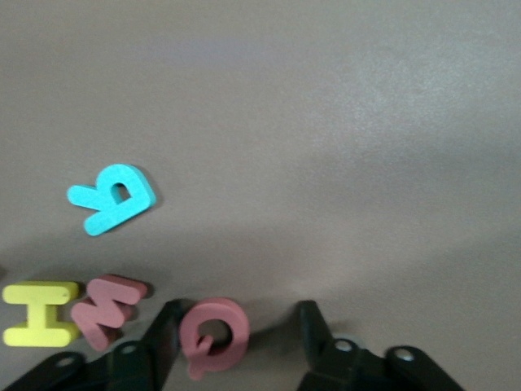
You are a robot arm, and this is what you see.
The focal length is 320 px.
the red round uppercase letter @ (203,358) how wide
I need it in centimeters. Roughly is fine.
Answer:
3
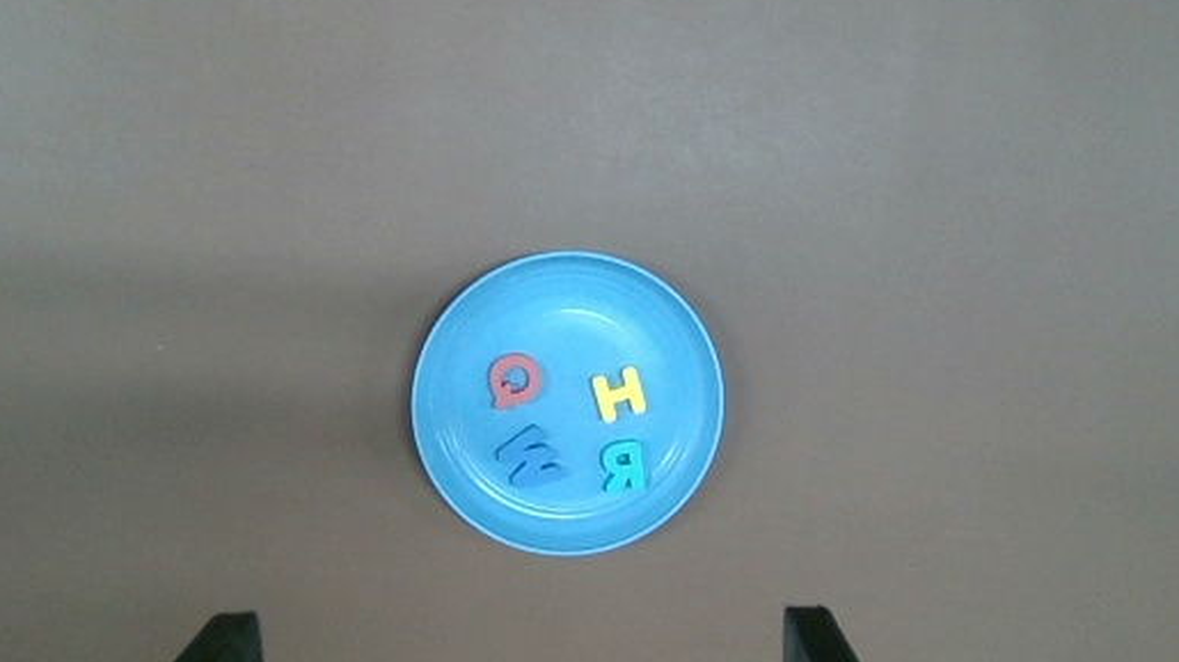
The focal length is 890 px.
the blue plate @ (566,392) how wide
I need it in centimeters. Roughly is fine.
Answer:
20
